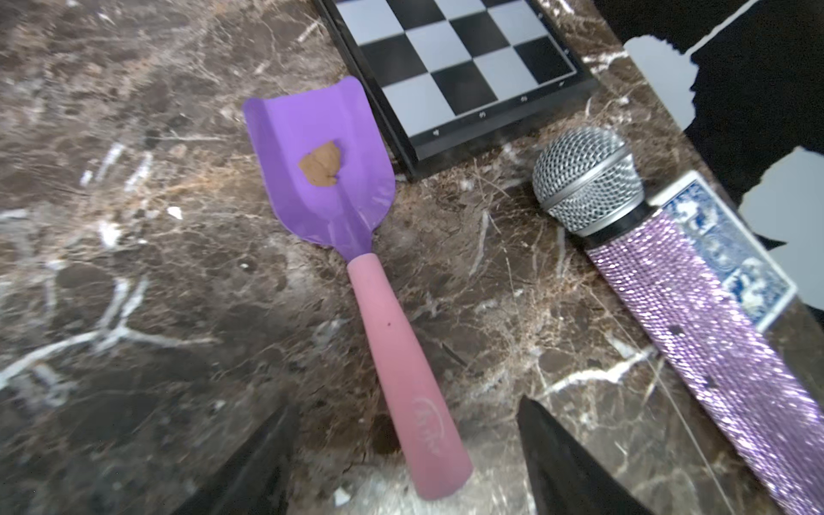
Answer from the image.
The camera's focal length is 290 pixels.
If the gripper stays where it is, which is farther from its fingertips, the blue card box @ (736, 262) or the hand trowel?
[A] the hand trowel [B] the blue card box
B

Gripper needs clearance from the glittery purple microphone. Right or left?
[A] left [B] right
A

